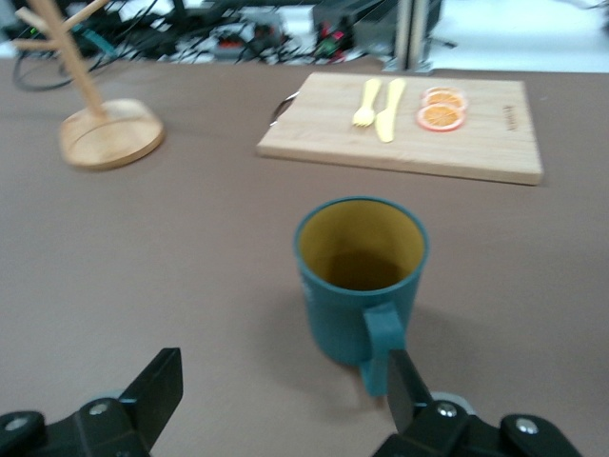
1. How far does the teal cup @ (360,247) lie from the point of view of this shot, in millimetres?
276 millimetres
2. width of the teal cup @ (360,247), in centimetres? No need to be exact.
7 centimetres
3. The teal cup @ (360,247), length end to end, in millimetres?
118 millimetres
